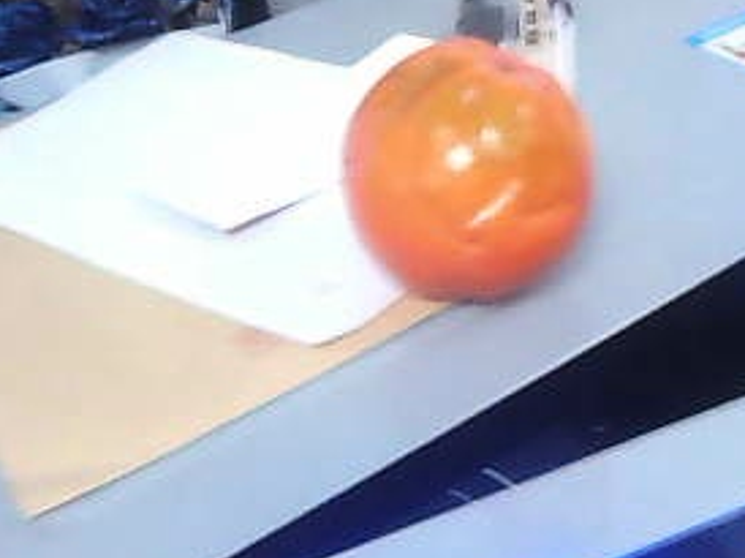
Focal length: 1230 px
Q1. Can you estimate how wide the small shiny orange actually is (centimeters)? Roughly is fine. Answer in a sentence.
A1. I'd put it at 7 cm.

